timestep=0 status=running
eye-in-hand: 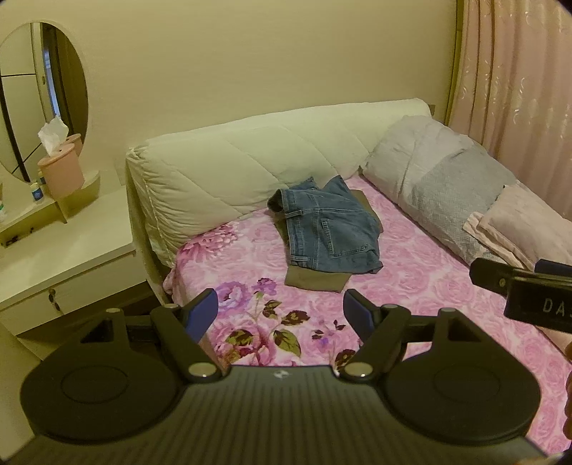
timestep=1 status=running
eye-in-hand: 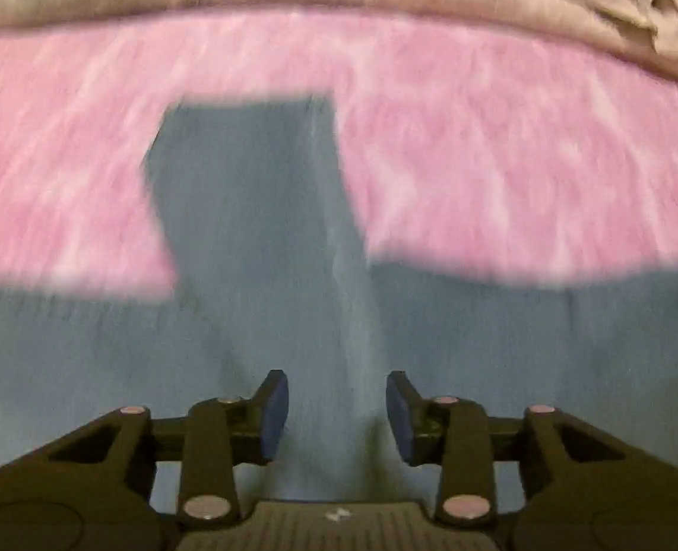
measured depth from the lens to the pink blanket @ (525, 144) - 14.0 inches
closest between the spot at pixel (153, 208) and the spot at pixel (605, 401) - the spot at pixel (605, 401)
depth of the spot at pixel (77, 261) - 11.0 inches
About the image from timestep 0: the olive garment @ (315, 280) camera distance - 26.0 inches
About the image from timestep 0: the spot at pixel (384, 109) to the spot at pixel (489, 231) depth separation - 16.7 inches
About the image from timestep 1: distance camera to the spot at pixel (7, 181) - 13.0 inches
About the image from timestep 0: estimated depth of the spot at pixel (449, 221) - 28.3 inches
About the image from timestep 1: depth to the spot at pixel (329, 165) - 12.8 inches
